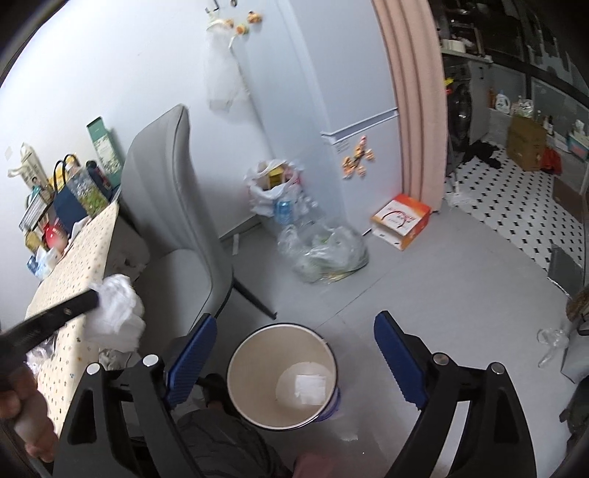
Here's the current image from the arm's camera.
The range from the camera to the white sack at 274,187 is 102.5 centimetres.
The distance from the camera to the pink curtain at 416,92 comes out to 67.0 centimetres.
The distance of the white fridge at 353,110 from the cream waste bin at 281,371 is about 93.0 centimetres.
From the viewpoint of this photo, point 144,125 is 77.2 centimetres away.
